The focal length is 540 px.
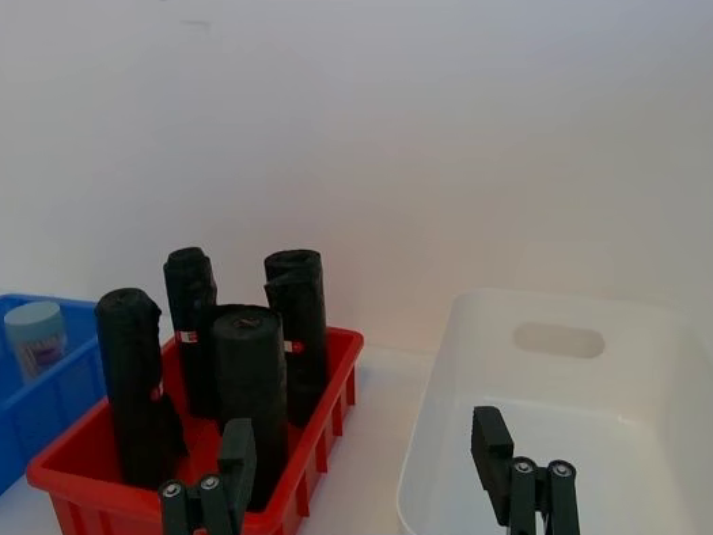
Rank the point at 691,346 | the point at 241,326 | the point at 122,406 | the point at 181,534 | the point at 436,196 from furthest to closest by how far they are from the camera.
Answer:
the point at 436,196
the point at 691,346
the point at 122,406
the point at 241,326
the point at 181,534

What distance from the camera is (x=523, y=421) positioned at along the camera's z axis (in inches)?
19.44

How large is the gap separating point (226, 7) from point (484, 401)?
1.521ft

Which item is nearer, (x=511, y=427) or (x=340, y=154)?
(x=511, y=427)

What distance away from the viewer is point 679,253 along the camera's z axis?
49.5 cm

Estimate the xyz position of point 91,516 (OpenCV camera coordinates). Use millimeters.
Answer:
(-177, 166, 353)

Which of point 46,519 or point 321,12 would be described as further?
point 321,12

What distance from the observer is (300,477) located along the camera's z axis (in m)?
0.35

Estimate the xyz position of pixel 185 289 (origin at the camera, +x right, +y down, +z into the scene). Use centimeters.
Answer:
(-14.4, 1.9, 44.9)

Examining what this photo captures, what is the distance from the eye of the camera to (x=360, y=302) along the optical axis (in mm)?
614

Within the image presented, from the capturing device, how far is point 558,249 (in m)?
0.53

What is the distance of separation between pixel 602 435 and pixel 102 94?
0.62m

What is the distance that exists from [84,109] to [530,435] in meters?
0.59

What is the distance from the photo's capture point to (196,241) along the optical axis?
64.0 centimetres

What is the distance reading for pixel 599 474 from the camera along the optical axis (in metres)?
0.43

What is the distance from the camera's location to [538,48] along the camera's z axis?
46.4cm

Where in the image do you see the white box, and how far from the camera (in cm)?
[571, 413], 50.0 cm

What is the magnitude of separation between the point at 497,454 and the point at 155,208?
57.6cm
